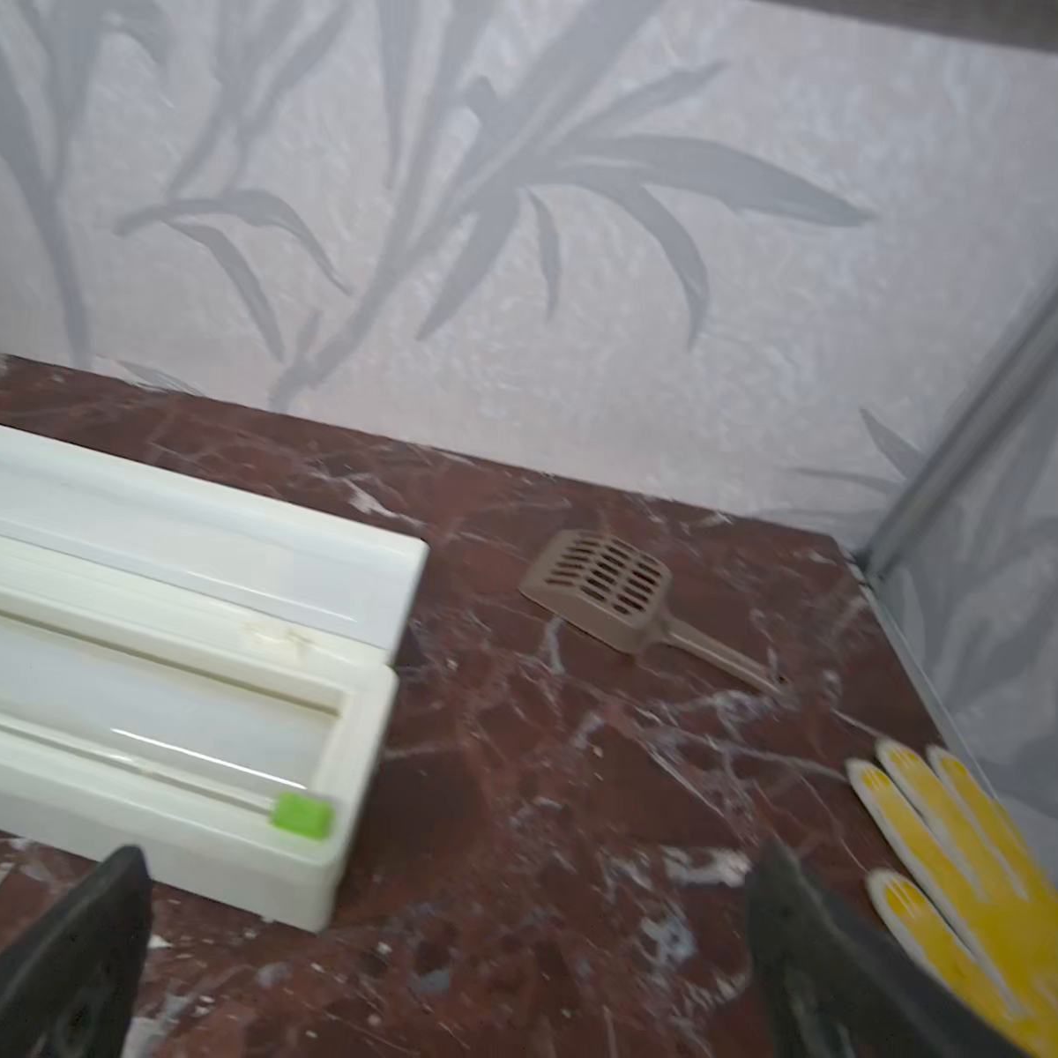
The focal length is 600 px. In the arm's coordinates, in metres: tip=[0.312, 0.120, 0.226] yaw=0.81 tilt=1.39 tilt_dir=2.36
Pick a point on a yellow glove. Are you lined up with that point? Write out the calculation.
Yellow glove: at (1006, 945)
Where the gripper would land if lowered straight down: below the picture
Offset right in the picture ≈ 0.313 m
Offset up in the picture ≈ 0.082 m
Picture right, in the arm's axes = (cos(yaw), sin(yaw)) = (cos(0.81), sin(0.81)) = (0.689, 0.724)
Picture up, in the arm's axes = (-sin(yaw), cos(yaw)) = (-0.724, 0.689)
Move = offset right * picture right + offset up * picture up = 0.313 * (0.689, 0.724) + 0.082 * (-0.724, 0.689) = (0.156, 0.283) m
New position = tip + move = (0.312, 0.120) + (0.156, 0.283) = (0.468, 0.403) m
Distance to move = sqrt(0.156^2 + 0.283^2) = 0.323 m
Lined up (within 0.02 m)? 0.323 >= 0.02, so no
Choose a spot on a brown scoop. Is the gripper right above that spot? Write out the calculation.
Brown scoop: at (595, 578)
Where the gripper would land if lowered straight down: below the picture
Offset right in the picture ≈ 0.129 m
Offset up in the picture ≈ 0.288 m
Picture right, in the arm's axes = (cos(yaw), sin(yaw)) = (cos(0.81), sin(0.81)) = (0.689, 0.724)
Picture up, in the arm's axes = (-sin(yaw), cos(yaw)) = (-0.724, 0.689)
Move = offset right * picture right + offset up * picture up = 0.129 * (0.689, 0.724) + 0.288 * (-0.724, 0.689) = (-0.120, 0.292) m
New position = tip + move = (0.312, 0.120) + (-0.120, 0.292) = (0.192, 0.412) m
Distance to move = sqrt((-0.120)^2 + 0.292^2) = 0.316 m
Lined up (within 0.02 m)? 0.316 >= 0.02, so no
